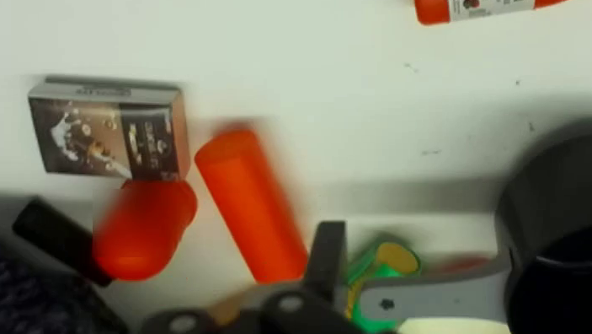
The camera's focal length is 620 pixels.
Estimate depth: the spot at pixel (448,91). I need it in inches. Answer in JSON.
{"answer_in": 12.6}
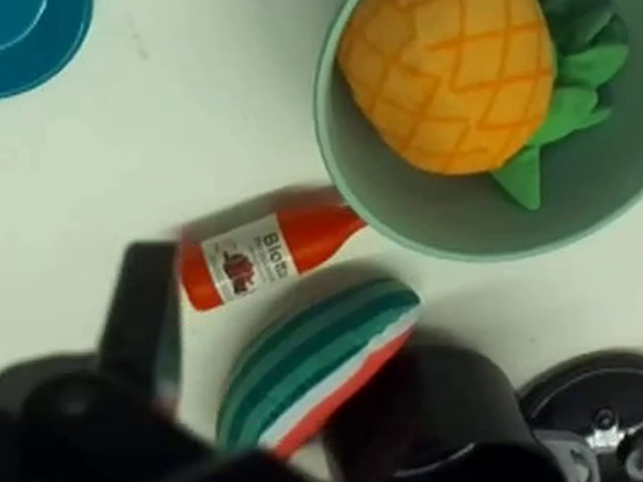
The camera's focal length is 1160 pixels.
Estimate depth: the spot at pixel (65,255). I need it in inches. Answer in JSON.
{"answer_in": 22.1}
